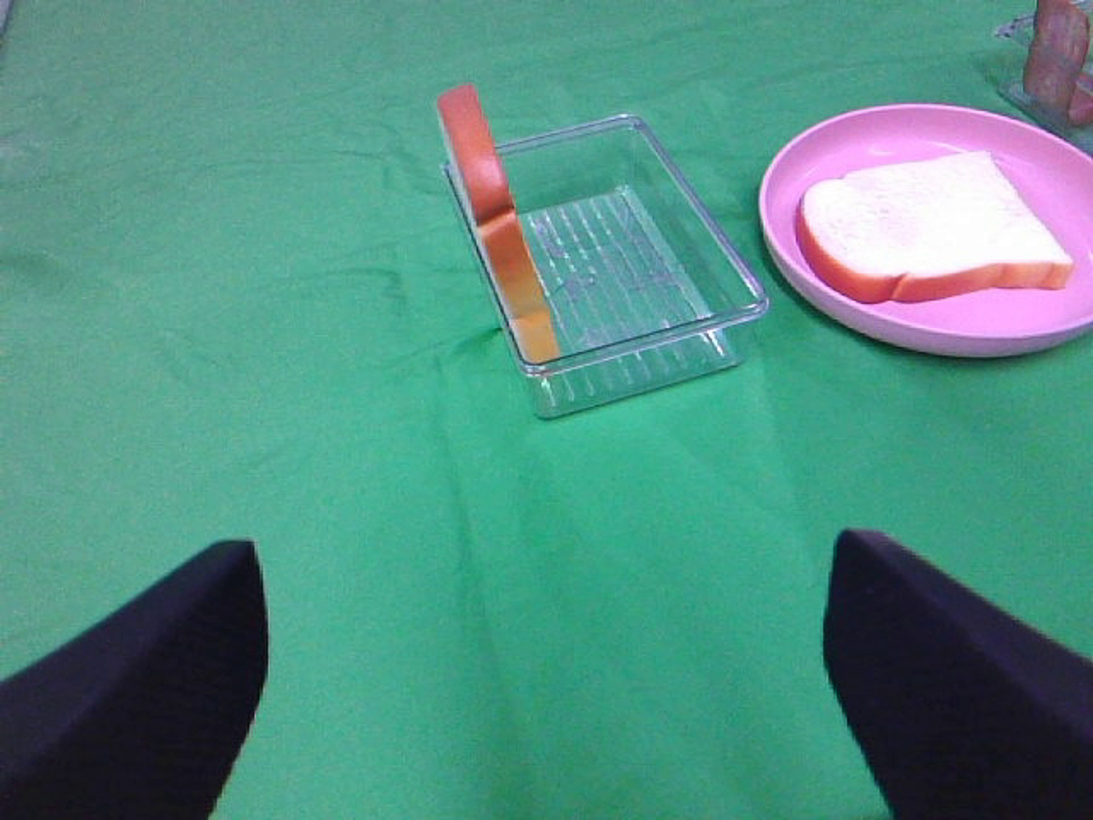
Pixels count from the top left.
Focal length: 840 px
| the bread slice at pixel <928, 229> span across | 135 millimetres. |
